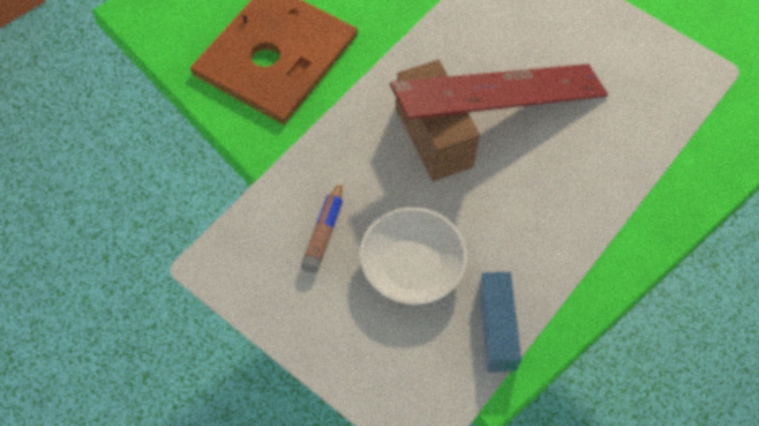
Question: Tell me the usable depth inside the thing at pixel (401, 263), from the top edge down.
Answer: 0.02 metres

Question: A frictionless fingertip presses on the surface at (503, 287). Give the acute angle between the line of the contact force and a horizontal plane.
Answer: 90 deg

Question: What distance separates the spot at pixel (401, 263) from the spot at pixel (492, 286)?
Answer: 0.10 metres

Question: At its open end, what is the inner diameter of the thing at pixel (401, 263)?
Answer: 0.10 metres

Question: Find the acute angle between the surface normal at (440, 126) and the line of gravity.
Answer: 0 deg

